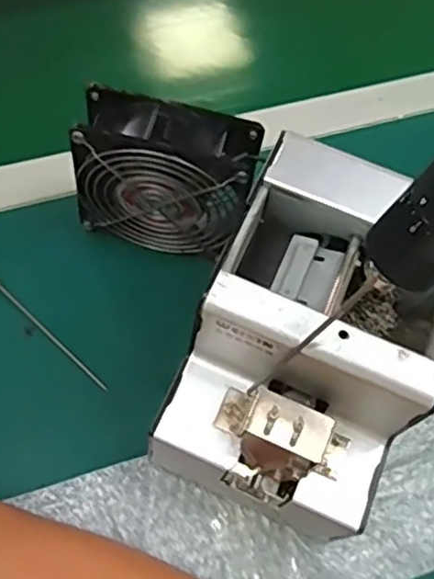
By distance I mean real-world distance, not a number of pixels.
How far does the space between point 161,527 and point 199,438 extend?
85mm

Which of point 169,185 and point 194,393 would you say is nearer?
point 194,393

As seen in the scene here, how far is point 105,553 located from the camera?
0.347 meters

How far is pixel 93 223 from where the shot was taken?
1.610ft

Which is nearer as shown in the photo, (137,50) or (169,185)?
(169,185)

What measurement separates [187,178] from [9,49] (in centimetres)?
33.7

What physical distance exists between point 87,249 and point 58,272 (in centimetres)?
2.9

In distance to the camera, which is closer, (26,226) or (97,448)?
(97,448)

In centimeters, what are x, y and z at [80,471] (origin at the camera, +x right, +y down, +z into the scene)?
(-8.8, 11.7, 41.3)

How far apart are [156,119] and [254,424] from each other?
0.649ft

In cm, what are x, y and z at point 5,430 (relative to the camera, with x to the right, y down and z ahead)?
(-14.1, 9.4, 42.4)

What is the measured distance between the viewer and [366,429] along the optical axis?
36.6cm

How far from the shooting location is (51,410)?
434 mm

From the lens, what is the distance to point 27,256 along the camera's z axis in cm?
48.7

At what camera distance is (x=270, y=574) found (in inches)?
15.89

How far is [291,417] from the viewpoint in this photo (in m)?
0.343

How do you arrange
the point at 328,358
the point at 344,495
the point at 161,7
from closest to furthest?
the point at 328,358 < the point at 344,495 < the point at 161,7

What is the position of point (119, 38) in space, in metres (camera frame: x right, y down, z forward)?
(-0.113, -0.290, 0.744)

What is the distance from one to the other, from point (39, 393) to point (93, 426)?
45mm

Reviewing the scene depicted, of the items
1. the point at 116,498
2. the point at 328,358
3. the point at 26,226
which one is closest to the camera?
the point at 328,358

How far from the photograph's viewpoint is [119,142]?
15.62 inches

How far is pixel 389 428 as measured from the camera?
0.364 m

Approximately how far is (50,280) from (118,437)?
0.132 metres
